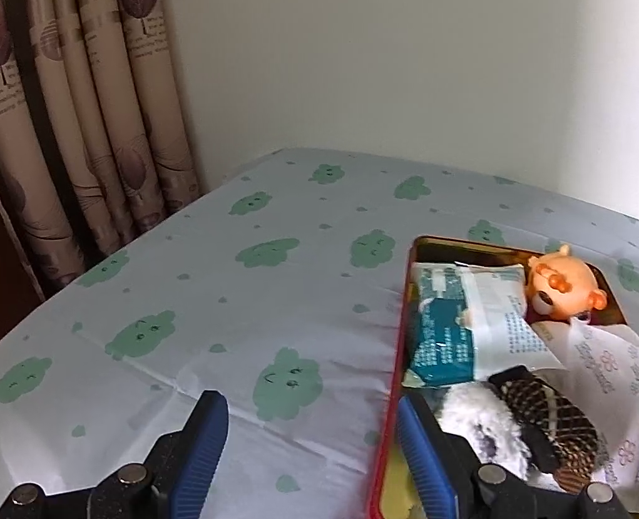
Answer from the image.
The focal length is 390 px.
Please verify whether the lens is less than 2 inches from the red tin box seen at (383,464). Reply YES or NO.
NO.

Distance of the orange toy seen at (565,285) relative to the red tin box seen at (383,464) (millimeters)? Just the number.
162

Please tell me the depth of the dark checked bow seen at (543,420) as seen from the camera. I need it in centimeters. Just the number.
13

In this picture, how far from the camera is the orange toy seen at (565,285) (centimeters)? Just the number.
21

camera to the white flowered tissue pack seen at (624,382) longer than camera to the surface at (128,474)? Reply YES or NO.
YES.

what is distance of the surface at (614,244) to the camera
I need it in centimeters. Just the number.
38

